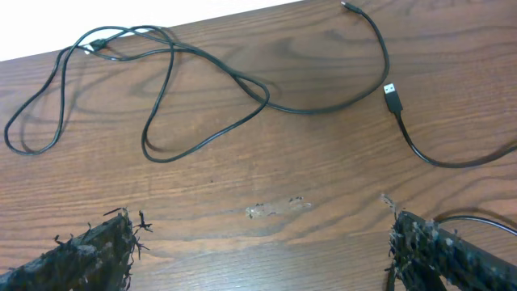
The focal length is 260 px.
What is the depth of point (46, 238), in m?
0.352
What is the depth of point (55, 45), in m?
0.425
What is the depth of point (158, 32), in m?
0.420
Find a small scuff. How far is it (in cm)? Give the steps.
Pixel: (284, 206)
Edge pixels: (245, 213), (306, 202)
Size in the image = sqrt((306 - 245)^2 + (213 - 202)^2) = 62 px
True size ≈ 7.7 cm
Depth = focal length * true size / size in the image = 260 * 7.7 / 62 = 32.3 cm
